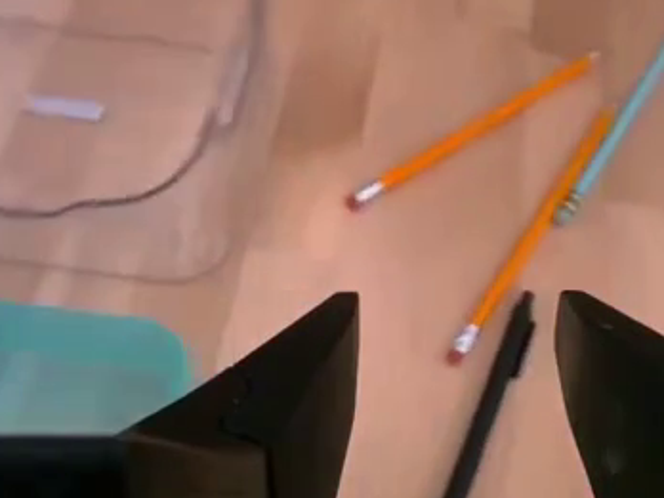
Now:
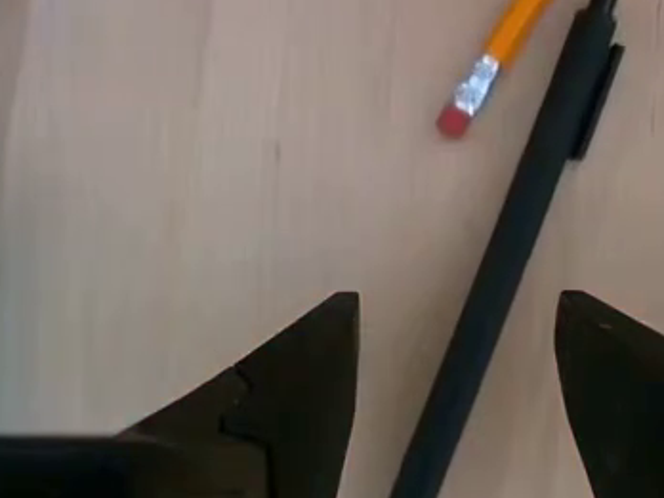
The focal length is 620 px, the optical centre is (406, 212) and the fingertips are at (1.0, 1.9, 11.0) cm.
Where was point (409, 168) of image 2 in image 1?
[429, 379]
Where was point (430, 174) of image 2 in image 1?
[440, 383]
